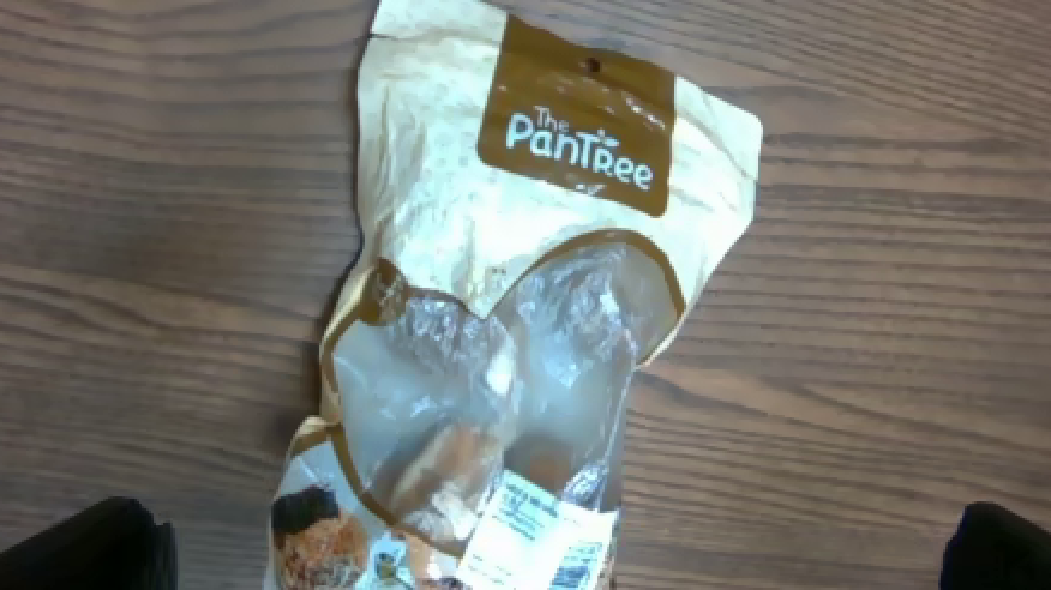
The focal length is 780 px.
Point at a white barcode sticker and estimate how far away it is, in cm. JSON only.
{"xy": [538, 545], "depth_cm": 26.6}
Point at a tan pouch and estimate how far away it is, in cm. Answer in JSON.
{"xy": [560, 169], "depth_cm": 26.1}
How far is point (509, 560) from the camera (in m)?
0.267
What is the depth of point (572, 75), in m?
0.277
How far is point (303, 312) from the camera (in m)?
0.279
